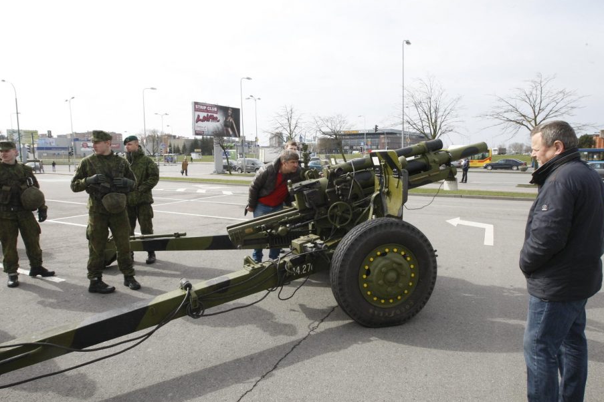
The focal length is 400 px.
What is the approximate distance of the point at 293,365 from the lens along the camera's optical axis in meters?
3.06

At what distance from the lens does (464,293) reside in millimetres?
4572

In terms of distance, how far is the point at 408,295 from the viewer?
358cm

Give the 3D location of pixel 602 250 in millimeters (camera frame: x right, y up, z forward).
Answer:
(1656, -271, 2189)

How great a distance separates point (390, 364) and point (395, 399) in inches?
16.7

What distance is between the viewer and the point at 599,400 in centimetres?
256

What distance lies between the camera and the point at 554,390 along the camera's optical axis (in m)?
2.22

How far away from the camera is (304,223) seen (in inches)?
176

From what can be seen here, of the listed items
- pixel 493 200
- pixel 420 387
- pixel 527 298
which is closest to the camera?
pixel 420 387

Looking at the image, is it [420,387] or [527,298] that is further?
[527,298]

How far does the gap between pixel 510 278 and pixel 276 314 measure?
3082 millimetres

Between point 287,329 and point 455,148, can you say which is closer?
point 287,329

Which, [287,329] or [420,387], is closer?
[420,387]

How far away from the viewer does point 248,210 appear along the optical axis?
556 cm

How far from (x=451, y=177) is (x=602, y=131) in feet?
246

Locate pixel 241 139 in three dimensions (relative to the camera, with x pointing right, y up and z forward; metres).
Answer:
(-6.82, 6.86, 44.62)

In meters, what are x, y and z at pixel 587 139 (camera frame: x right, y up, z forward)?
(33.23, 7.12, 46.20)

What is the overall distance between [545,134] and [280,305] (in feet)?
9.78

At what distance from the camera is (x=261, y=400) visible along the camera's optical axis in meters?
2.64

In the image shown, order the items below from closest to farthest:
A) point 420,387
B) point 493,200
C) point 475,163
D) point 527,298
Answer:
1. point 420,387
2. point 527,298
3. point 493,200
4. point 475,163

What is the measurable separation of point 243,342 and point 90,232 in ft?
8.07

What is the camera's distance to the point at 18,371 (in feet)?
10.1

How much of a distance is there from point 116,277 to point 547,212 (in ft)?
16.6
